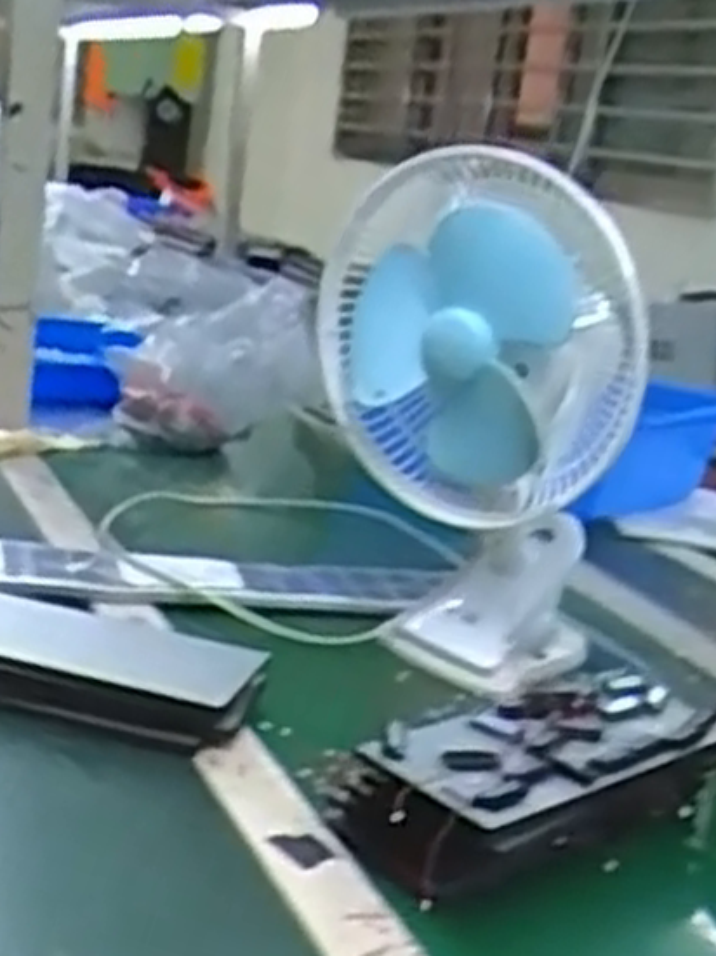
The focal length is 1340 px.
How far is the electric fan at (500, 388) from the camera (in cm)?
83.4
